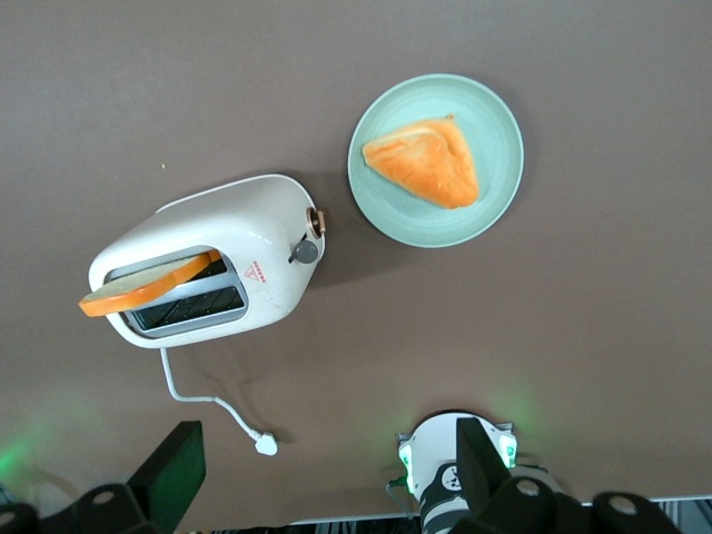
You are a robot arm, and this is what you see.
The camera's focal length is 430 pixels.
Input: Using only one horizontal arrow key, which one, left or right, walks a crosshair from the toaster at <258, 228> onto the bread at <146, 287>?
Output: left
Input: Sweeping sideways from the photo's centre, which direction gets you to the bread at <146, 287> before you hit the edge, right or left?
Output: left
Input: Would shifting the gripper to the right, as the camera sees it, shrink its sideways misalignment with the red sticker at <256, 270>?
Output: no
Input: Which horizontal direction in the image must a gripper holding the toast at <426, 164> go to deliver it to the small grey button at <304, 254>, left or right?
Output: left
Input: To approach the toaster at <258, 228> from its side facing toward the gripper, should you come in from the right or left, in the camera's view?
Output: right
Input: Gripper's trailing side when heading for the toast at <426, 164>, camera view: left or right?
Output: left
